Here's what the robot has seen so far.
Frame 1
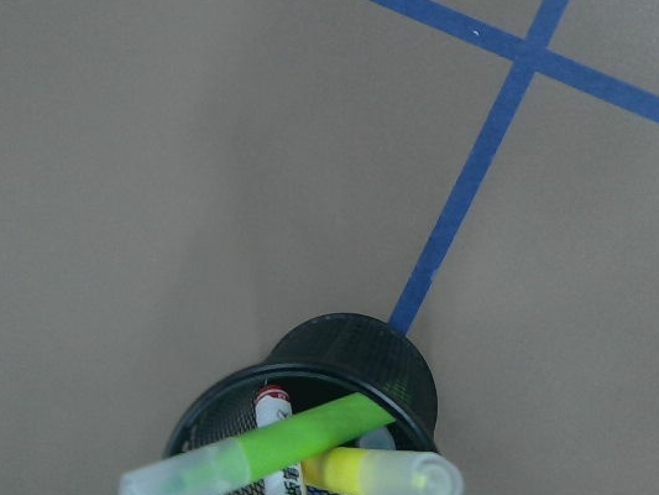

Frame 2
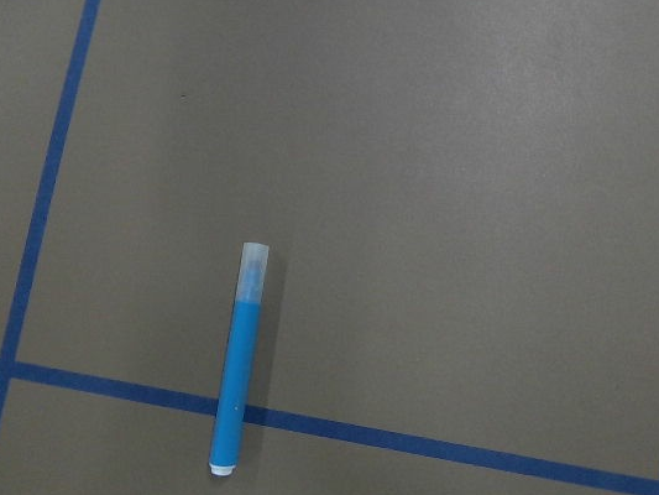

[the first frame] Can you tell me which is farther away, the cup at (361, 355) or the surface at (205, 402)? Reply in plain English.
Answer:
It would be the cup at (361, 355).
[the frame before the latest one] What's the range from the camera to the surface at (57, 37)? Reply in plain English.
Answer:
I'd say 278 mm.
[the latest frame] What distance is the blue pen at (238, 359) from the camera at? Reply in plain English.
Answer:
That's 332 mm.
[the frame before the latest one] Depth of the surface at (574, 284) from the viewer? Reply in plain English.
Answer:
Somewhere near 244 mm.
